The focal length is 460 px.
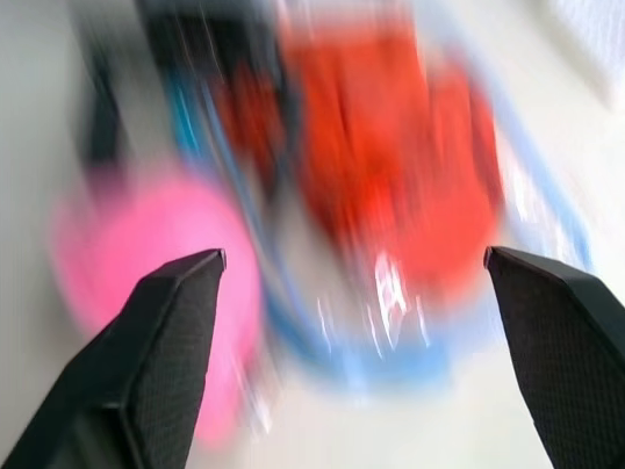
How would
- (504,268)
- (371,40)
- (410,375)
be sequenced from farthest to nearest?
(371,40) → (410,375) → (504,268)

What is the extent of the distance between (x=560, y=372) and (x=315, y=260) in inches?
7.13

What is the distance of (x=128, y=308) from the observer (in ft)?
0.231

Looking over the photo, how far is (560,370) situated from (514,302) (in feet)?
0.065

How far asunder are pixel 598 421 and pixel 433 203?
215 millimetres

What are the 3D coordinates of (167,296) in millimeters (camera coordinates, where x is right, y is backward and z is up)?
(-23, -73, -10)

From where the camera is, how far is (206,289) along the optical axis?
8.9cm

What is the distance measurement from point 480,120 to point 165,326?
0.300m

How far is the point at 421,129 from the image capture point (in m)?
0.294

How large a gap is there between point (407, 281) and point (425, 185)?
6.2cm

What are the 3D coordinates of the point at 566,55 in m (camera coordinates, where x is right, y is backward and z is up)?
(0.255, -0.451, 0.181)

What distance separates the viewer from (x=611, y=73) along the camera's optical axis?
1.353ft

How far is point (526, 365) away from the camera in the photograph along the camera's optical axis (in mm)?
84

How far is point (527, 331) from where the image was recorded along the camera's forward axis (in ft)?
0.275

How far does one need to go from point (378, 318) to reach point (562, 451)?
16.9 centimetres

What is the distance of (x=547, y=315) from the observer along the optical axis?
0.077 m

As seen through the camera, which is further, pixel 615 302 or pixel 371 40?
pixel 371 40

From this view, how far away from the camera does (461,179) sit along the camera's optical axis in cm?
28.5

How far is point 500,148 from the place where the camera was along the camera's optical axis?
13.89 inches

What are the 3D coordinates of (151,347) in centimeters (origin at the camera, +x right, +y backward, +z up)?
(-2.2, -6.4, -1.6)

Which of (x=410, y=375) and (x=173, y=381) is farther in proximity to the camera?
(x=410, y=375)

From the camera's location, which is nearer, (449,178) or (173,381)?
(173,381)

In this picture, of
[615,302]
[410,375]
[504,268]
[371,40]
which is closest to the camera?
[615,302]
